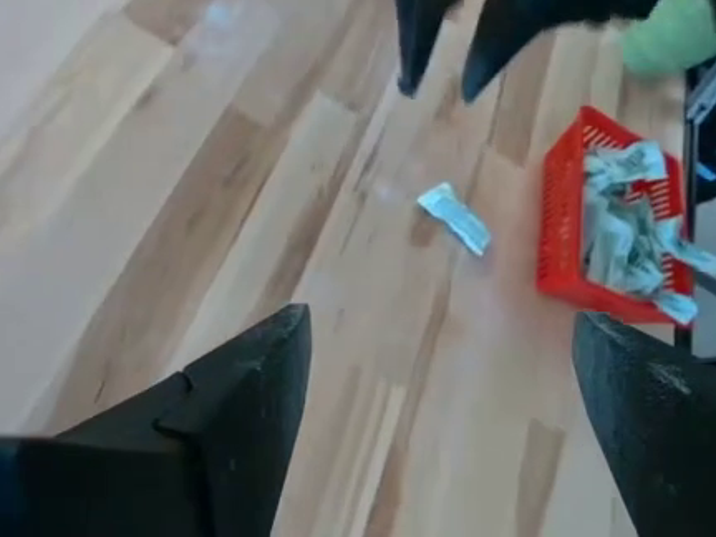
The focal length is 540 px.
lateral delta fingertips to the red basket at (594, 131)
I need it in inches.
My estimate is 5.7 in to the right.

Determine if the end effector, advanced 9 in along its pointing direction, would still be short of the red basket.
yes

